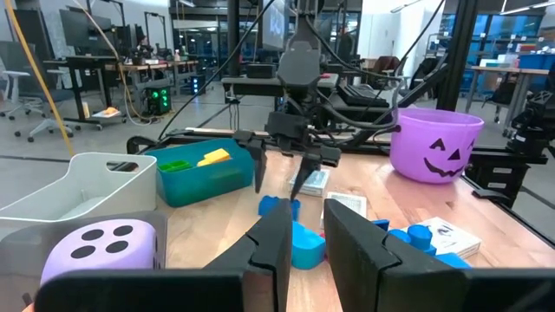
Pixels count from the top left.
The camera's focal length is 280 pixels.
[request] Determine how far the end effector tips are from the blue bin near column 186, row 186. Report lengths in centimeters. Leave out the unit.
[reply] 38.0
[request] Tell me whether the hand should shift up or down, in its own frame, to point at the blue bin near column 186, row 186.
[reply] down
